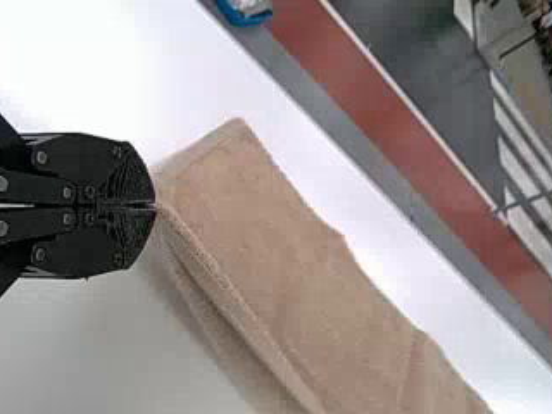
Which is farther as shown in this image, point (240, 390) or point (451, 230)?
point (451, 230)

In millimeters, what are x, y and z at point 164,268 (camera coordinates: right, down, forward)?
(-96, 53, 324)

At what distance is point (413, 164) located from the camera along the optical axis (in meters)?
2.662

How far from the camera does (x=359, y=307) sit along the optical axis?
1.452 ft

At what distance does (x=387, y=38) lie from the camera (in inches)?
132.11

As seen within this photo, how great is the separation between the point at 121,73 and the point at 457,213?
2941mm

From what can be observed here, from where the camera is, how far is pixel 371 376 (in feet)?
1.347

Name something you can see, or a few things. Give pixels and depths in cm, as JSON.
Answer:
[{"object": "towel", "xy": [285, 268], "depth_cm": 40.0}]

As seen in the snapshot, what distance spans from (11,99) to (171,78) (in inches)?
6.27

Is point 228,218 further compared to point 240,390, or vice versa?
point 228,218

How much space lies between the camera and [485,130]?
168.30 inches

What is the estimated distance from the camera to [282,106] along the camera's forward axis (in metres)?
0.520

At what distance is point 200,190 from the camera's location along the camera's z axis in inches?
14.46

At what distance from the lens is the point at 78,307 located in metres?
0.273

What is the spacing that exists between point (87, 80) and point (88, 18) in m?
0.077

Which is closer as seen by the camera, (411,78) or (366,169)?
(366,169)

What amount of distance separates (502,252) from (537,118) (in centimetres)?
468.7

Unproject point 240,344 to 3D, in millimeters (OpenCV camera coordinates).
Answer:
(-32, 124, 338)
